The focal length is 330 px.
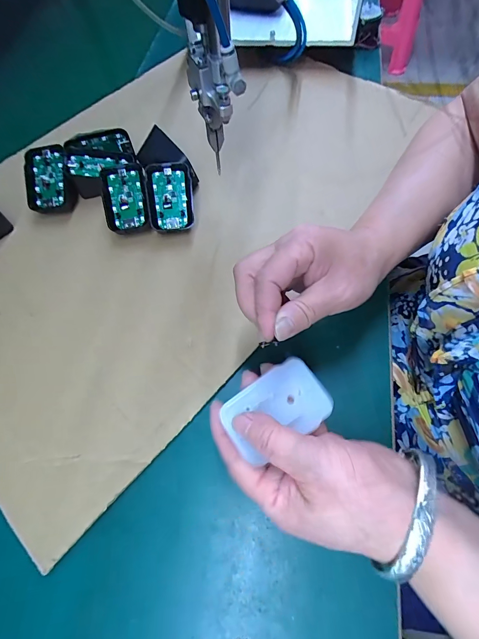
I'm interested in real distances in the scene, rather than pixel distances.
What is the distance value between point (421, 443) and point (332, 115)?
0.40 metres

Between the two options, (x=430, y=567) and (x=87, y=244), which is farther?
(x=87, y=244)

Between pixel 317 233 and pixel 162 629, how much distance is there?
0.875 ft

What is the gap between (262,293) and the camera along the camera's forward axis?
0.655ft

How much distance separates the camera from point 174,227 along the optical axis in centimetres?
32.7

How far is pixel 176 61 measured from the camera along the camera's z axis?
0.48m

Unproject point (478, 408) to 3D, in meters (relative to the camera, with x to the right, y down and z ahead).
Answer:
(0.138, 0.051, 0.189)

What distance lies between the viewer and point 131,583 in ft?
0.71

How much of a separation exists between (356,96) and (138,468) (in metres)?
0.50

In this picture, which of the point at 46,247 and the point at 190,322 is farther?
the point at 46,247

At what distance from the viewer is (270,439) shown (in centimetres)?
18.2

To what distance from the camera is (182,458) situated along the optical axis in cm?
24.8

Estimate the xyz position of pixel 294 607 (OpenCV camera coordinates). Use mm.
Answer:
(35, 182, 208)

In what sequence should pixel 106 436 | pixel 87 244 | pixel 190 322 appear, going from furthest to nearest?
1. pixel 87 244
2. pixel 190 322
3. pixel 106 436

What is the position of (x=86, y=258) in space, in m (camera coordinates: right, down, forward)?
(-0.159, -0.063, 0.340)

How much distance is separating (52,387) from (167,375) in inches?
3.84

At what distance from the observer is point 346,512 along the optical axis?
157 mm

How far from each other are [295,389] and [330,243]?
98 mm

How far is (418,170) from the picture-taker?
0.27m

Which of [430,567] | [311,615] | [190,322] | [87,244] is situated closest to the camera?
[430,567]

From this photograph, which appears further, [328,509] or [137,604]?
[137,604]

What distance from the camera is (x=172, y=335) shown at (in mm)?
292

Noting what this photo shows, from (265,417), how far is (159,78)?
488mm
